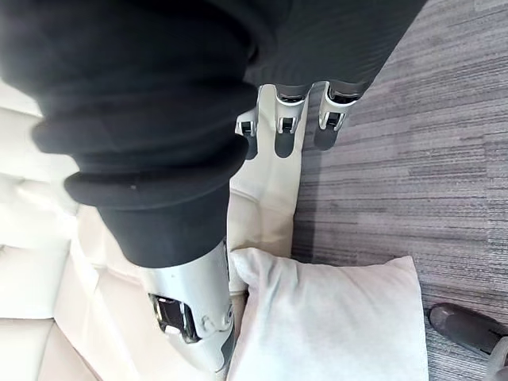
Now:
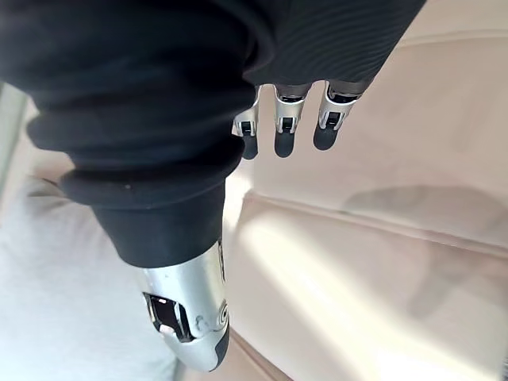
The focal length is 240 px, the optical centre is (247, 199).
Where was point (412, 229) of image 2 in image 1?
hidden
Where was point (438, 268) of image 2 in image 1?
hidden
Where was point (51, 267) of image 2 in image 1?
out of view
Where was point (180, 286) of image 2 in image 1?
on the gripper
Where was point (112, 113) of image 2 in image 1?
on the gripper
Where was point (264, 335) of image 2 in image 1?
out of view
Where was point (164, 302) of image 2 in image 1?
on the gripper
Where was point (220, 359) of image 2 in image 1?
on the gripper
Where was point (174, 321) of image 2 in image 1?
on the gripper
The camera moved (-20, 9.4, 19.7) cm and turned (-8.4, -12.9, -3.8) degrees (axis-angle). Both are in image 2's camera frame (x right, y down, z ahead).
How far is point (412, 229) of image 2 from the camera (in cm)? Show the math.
Match in image 1: hidden, so can't triangulate
Depth by eye ≈ 22.5 cm
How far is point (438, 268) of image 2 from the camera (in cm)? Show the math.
Match in image 1: hidden, so can't triangulate
Depth by eye ≈ 21.6 cm
